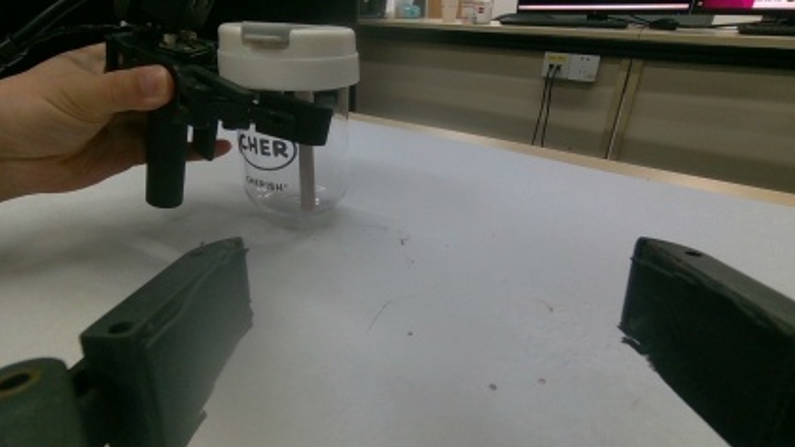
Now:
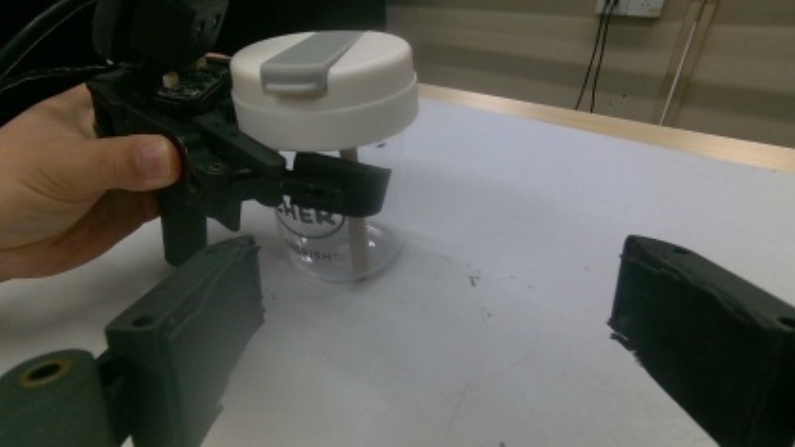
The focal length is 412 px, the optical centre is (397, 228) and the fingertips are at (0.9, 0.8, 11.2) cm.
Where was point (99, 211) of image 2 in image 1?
[101, 142]
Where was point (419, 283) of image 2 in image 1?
[359, 243]
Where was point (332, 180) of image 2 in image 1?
[287, 111]
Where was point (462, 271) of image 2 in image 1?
[395, 234]
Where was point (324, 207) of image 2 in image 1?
[280, 132]
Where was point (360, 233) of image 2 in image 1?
[309, 171]
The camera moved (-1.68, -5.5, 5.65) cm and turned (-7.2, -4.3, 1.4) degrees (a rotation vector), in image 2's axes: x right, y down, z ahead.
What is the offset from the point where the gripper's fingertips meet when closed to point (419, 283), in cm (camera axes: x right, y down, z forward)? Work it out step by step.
In image 1: (359, 243)
Lens distortion: small
Without the rotation = (359, 243) rotated by (7.2, 4.3, -1.4) degrees = (390, 192)
Disparity in y = 192 - 283 = -91 px
Pixels from centre = 192 - 228 = -36 px
Depth = (focal length * move down - pixels from centre * move ahead) / disparity = (412 * (-5.5) - (-36) * 5.65) / (-91) = (-2266 - (-203.4)) / (-91) = -2062.6 / (-91) = 22.7 cm
Right of the camera = (x - centre x) * depth / focal length = (419 - 397) * 22.7 / 412 = 1.2 cm
Down from the camera = (y - centre y) * depth / focal length = (283 - 228) * 22.7 / 412 = 3.0 cm
From the fingertips = (right, down, depth) - fingertips = (1.2, 3.0, 22.7) - (0.9, 0.8, 11.2) = (0.3, 2.2, 11.5) cm
Would closing now pinch that exact spot? no
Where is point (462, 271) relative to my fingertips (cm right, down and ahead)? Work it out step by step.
In image 1: (395, 234)
Lens distortion: small
Without the rotation = (395, 234) rotated by (7.2, 4.3, -1.4) degrees = (426, 182)
Disparity in y = 182 - 271 = -89 px
Pixels from centre = 182 - 228 = -46 px
Depth = (focal length * move down - pixels from centre * move ahead) / disparity = (412 * (-5.5) - (-46) * 5.65) / (-89) = (-2266 - (-259.9)) / (-89) = -2006.1 / (-89) = 22.5 cm
Right of the camera = (x - centre x) * depth / focal length = (462 - 397) * 22.5 / 412 = 3.5 cm
Down from the camera = (y - centre y) * depth / focal length = (271 - 228) * 22.5 / 412 = 2.3 cm
From the fingertips = (right, down, depth) - fingertips = (3.5, 2.3, 22.5) - (0.9, 0.8, 11.2) = (2.6, 1.5, 11.3) cm
Would closing now pinch that exact spot? no
